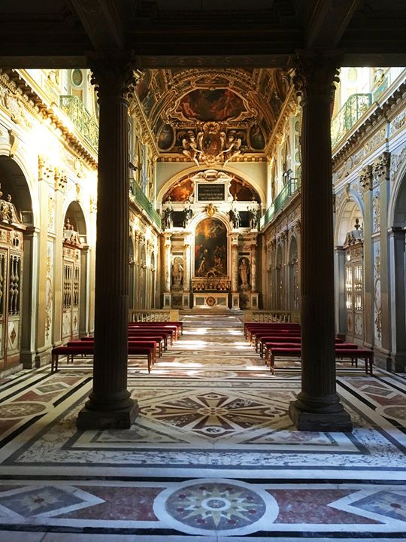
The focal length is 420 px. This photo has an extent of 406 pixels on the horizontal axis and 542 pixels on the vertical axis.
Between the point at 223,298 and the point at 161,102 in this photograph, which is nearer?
the point at 161,102

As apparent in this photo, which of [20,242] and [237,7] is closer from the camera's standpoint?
[237,7]

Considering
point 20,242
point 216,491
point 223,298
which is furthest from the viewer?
point 223,298

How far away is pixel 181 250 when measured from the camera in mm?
31766

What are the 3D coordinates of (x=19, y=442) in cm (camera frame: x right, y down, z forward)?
(-217, 203, 495)

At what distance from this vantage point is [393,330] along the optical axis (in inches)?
402

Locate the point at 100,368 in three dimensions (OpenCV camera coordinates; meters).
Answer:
(-1.36, 1.29, 5.54)

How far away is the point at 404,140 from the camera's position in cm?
971

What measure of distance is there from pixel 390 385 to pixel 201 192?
2490 cm

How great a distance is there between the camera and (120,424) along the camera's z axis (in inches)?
213

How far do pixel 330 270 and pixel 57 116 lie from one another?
829cm

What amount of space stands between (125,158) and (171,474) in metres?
4.05

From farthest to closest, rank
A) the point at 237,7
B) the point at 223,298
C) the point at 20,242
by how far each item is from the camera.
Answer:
the point at 223,298, the point at 20,242, the point at 237,7

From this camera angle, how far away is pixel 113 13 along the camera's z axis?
5113 millimetres

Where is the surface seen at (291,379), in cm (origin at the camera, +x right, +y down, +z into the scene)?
(187, 228, 882)

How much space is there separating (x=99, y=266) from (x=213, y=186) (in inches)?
1048

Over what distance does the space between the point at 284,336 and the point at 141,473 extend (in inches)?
306

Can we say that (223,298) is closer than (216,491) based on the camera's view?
No

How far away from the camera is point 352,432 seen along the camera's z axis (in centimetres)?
535

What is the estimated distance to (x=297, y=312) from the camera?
56.4 feet

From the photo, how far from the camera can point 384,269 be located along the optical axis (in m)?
10.7

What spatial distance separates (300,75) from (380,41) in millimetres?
1159

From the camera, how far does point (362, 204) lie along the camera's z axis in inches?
491
